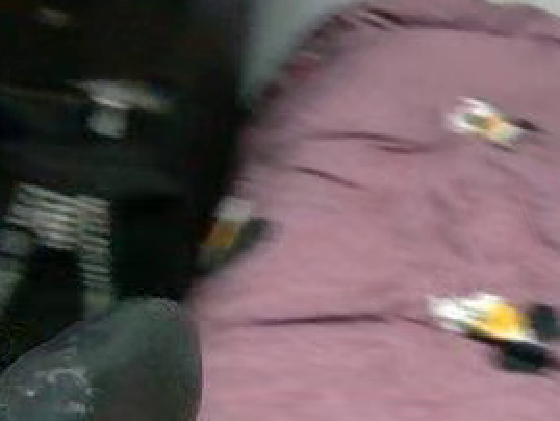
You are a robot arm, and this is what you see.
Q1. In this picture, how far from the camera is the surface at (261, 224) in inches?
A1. 35.4 inches

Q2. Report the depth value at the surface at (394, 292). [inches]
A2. 31.0 inches

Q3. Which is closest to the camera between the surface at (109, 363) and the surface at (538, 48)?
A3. The surface at (109, 363)

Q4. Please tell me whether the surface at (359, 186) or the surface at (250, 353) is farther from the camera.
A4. The surface at (359, 186)

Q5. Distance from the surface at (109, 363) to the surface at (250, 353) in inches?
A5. 25.2 inches

